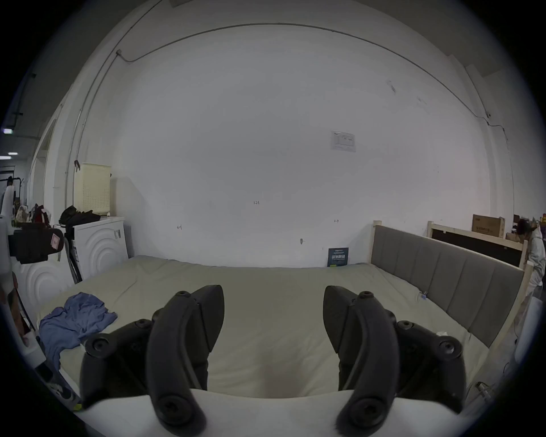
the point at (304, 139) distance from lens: 111.8 centimeters.
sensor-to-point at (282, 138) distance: 111.8 centimeters.
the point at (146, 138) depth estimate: 110.1 centimeters.
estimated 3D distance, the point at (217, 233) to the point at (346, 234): 100.3 centimeters.
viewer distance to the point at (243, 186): 114.8 centimeters.
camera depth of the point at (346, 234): 118.6 centimeters.
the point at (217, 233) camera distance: 117.4 centimeters.
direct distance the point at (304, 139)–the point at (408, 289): 120.1 centimeters.
